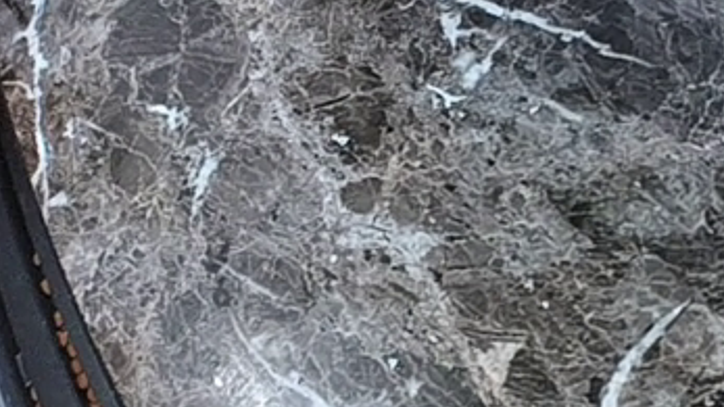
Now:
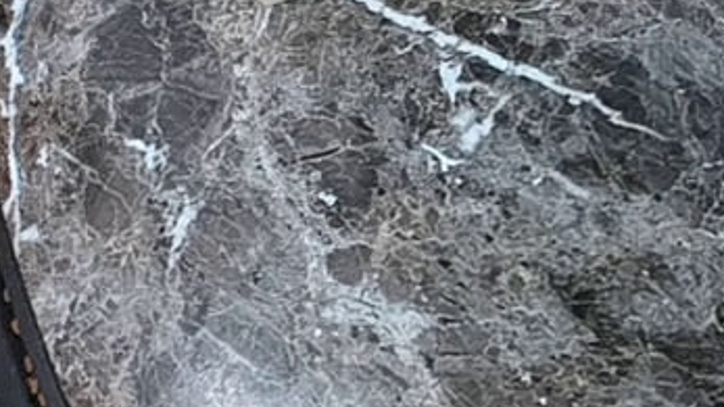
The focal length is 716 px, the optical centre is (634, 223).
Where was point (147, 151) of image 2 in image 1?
[169, 114]
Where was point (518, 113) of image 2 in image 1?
[514, 52]
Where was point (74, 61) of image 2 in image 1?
[95, 43]
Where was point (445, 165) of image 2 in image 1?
[448, 102]
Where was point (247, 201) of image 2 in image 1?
[265, 148]
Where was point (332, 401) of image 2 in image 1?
[348, 320]
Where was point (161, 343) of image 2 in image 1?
[186, 283]
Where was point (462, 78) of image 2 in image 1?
[461, 25]
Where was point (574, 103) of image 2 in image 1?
[566, 40]
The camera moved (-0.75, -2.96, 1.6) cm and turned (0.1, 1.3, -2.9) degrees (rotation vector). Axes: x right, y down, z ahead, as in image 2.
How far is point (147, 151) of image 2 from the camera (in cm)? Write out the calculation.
Match in image 1: (169, 114)
Lens distortion: too large to triangulate
Depth ≈ 25.8 cm
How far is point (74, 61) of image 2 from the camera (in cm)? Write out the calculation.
Match in image 1: (95, 43)
Lens distortion: too large to triangulate
Depth ≈ 28.2 cm
